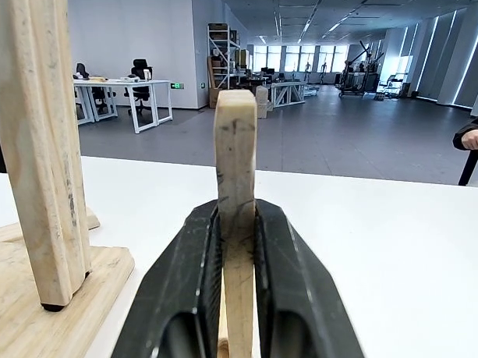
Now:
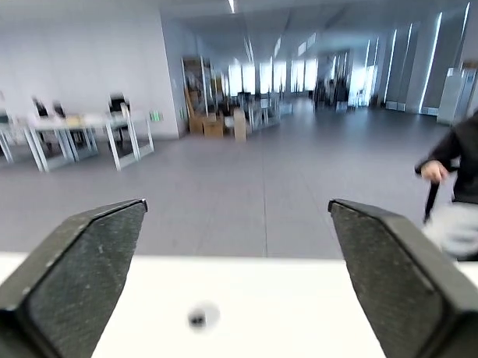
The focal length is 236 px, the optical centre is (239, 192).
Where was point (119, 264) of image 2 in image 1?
on the gripper
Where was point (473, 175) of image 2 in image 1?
out of view
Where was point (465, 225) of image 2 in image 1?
out of view
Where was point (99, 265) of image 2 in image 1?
on the gripper
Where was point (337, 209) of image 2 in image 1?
on the gripper
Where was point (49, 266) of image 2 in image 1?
on the gripper
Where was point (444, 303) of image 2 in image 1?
on the gripper
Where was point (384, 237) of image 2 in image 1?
on the gripper
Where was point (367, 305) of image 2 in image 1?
on the gripper
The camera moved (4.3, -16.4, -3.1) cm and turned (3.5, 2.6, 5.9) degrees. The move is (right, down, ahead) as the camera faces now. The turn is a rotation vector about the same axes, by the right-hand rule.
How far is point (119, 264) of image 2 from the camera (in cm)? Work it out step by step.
Match in image 1: it moves with the camera, so can't triangulate
Depth by eye ≈ 8.2 cm
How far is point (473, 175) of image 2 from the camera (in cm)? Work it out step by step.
Match in image 1: out of view, so can't triangulate
Depth by eye ≈ 103.4 cm
